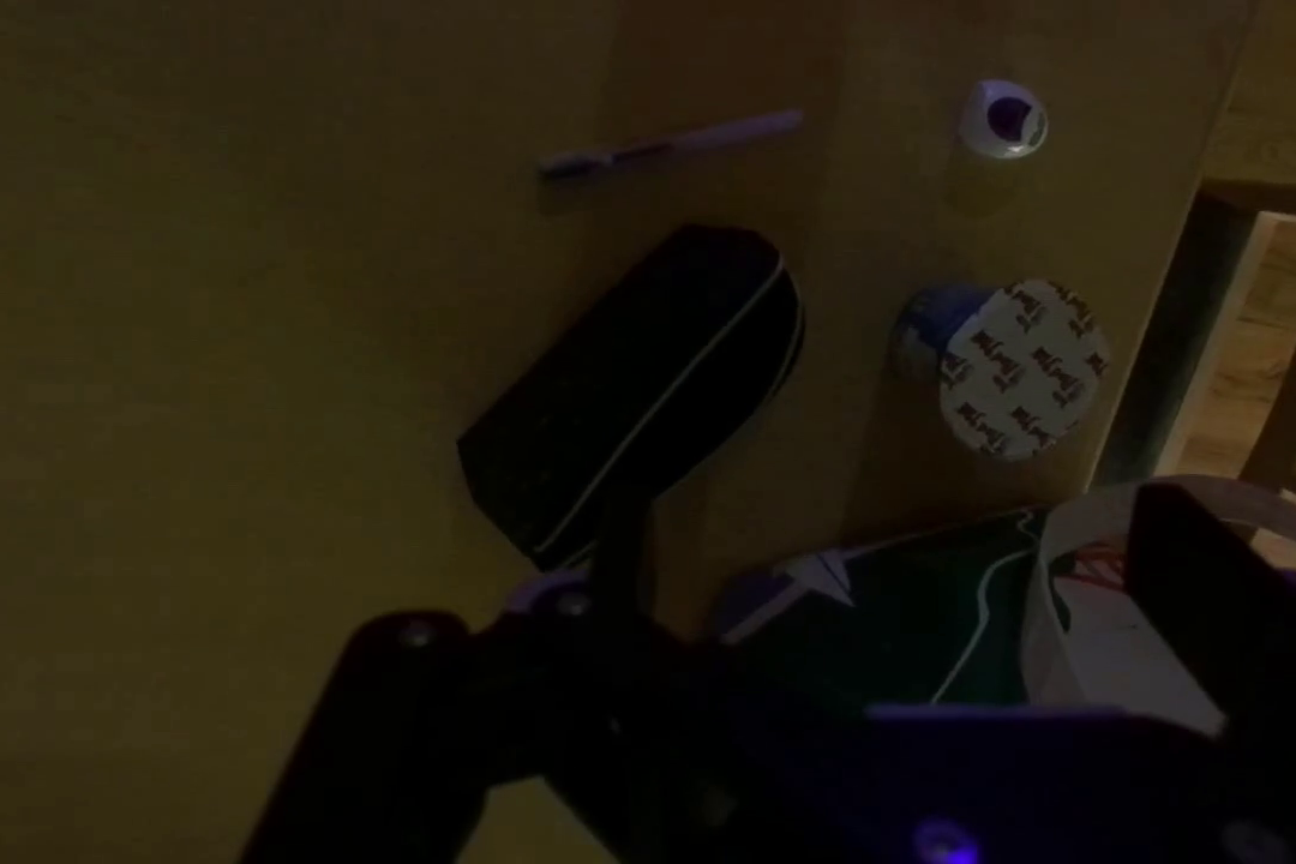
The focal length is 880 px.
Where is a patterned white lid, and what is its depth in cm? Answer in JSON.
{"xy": [1025, 370], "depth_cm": 45.9}
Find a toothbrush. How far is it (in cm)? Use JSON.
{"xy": [672, 145], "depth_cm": 45.8}
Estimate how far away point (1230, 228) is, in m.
0.97
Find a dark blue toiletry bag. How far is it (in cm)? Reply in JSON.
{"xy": [631, 383], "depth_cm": 38.7}
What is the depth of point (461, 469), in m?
0.48
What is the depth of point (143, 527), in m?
0.45
